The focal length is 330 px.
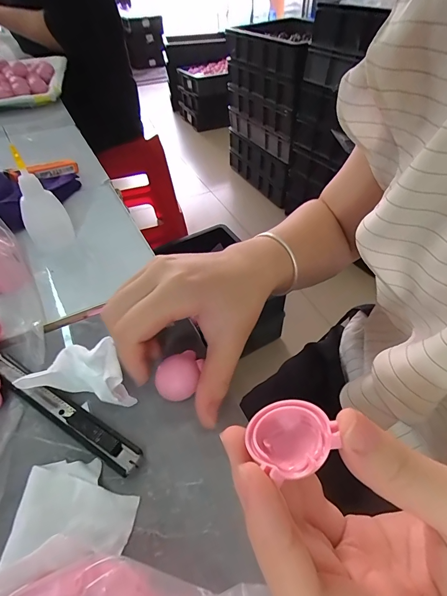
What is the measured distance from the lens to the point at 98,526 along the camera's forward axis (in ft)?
0.533

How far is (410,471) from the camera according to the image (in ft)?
0.362

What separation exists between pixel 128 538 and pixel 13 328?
0.550 feet

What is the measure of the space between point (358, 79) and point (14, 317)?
1.035 feet

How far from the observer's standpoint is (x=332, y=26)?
1142 millimetres

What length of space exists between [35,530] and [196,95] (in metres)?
2.832

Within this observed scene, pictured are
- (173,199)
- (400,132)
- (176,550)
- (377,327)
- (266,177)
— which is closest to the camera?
(176,550)

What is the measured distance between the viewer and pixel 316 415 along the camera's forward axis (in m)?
0.122

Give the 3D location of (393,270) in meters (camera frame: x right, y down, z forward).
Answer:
(0.124, -0.020, 0.244)

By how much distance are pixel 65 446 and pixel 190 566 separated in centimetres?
9.2

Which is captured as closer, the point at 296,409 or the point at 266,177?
the point at 296,409

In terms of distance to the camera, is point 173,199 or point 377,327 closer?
point 377,327

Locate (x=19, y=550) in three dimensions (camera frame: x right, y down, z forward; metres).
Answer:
(-0.093, 0.115, 0.152)

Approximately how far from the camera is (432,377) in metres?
0.190

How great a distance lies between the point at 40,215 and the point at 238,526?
0.929 feet

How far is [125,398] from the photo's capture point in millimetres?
205

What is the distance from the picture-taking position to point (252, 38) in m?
1.611

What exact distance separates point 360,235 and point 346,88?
11.5cm

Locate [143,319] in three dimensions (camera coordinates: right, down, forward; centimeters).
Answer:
(-4.5, 1.2, 18.8)

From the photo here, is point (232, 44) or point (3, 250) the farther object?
point (232, 44)

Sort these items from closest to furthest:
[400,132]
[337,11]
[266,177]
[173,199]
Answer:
[400,132] < [337,11] < [173,199] < [266,177]

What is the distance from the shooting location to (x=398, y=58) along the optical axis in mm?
212

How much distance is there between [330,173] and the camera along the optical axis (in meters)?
1.499
